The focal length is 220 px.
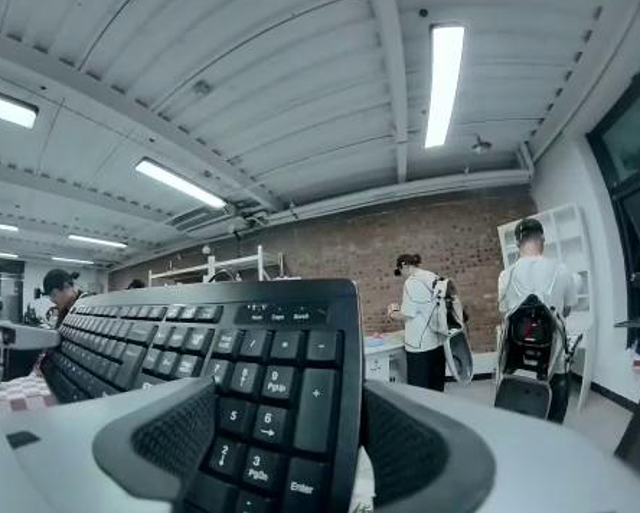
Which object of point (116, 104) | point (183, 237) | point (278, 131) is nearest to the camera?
point (116, 104)

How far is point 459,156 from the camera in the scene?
2643 millimetres

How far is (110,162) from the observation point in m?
1.785

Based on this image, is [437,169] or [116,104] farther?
[437,169]

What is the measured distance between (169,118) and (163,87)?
36.6cm

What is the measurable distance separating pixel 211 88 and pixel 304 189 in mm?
2045

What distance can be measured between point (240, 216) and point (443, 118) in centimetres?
296.7

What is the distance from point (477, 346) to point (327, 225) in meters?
2.741

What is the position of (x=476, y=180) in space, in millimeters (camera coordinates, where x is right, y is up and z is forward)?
(2037, 994, 2542)

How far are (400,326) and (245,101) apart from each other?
3119 mm

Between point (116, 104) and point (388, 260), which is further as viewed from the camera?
point (388, 260)

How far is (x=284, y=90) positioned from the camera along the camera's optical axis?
1596 millimetres

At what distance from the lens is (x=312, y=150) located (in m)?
2.440

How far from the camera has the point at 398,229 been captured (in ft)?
10.114

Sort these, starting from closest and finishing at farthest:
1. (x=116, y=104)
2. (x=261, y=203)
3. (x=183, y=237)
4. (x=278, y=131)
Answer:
(x=116, y=104) → (x=278, y=131) → (x=261, y=203) → (x=183, y=237)

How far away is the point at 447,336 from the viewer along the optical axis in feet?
5.265

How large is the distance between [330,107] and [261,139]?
0.783m

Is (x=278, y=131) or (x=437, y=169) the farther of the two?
(x=437, y=169)

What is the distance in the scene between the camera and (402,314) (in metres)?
1.877

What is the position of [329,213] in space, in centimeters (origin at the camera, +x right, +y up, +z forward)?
(15.0, 66.0, 338.8)

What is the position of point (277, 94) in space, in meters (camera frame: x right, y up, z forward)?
(-0.317, 1.392, 1.627)

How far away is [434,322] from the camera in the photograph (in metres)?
1.668

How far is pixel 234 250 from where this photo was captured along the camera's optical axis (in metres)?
3.928
